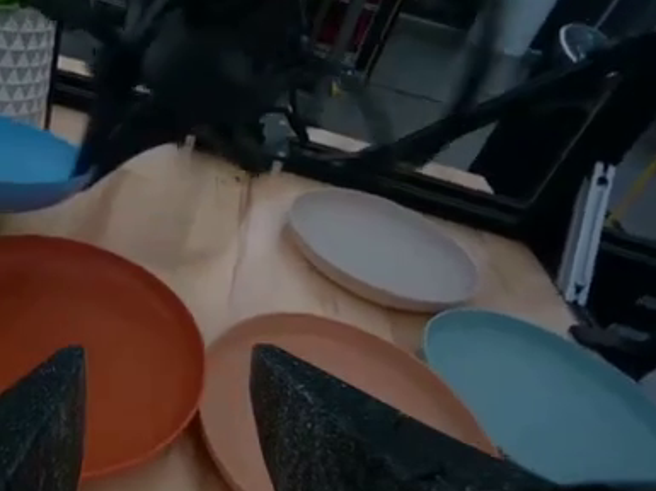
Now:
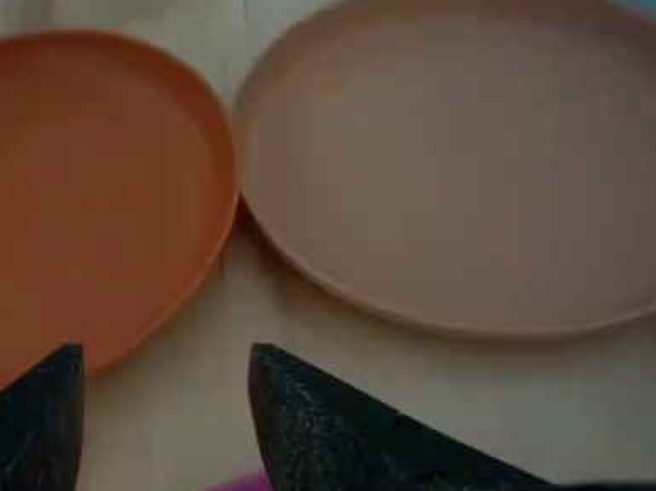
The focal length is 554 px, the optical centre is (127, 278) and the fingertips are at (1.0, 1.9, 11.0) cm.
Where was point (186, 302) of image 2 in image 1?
[143, 462]
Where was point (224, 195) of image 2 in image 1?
[188, 402]
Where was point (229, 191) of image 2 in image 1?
[193, 401]
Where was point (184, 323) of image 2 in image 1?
[132, 478]
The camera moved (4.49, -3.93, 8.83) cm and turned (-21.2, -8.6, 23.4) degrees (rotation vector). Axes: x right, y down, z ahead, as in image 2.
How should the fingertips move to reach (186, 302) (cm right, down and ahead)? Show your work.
In image 1: (143, 462)
Lens distortion: small
Without the rotation = (143, 462) rotated by (21.2, 8.6, -23.4) degrees = (253, 220)
Disparity in y = 220 − 302 = -82 px
Pixels from centre = 220 − 278 = -58 px
Depth = (focal length × move down − pixels from centre × move ahead) ÷ disparity = (554 × (-3.93) − (-58) × 8.83) ÷ (-82) = (-2177.22 − (-512.14)) ÷ (-82) = -1665.08 ÷ (-82) = 20.3 cm
Right of the camera = (x − centre x) × depth ÷ focal length = (186 − 127) × 20.3 ÷ 554 = 2.2 cm
Down from the camera = (y − centre y) × depth ÷ focal length = (302 − 278) × 20.3 ÷ 554 = 0.9 cm
From the fingertips = (right, down, depth) − fingertips = (2.2, 0.9, 20.3) − (1.0, 1.9, 11.0) = (1.2, -1.0, 9.3) cm
Between the fingers? no
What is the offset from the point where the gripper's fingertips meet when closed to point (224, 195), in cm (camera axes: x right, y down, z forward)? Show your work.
In image 1: (188, 402)
Lens distortion: small
Without the rotation = (188, 402) rotated by (21.2, 8.6, -23.4) degrees = (276, 147)
Disparity in x = 276 − 224 = 52 px
Pixels from centre = 276 − 127 = 149 px
Depth = (focal length × move right − pixels from centre × move ahead) ÷ disparity = (554 × 4.49 − 149 × 8.83) ÷ 52 = (2487.46 − 1315.67) ÷ 52 = 1171.79 ÷ 52 = 22.5 cm
Right of the camera = (x − centre x) × depth ÷ focal length = (224 − 127) × 22.5 ÷ 554 = 3.9 cm
Down from the camera = (y − centre y) × depth ÷ focal length = (195 − 278) × 22.5 ÷ 554 = -3.4 cm
From the fingertips = (right, down, depth) − fingertips = (3.9, -3.4, 22.5) − (1.0, 1.9, 11.0) = (2.9, -5.3, 11.5) cm
Between the fingers? no
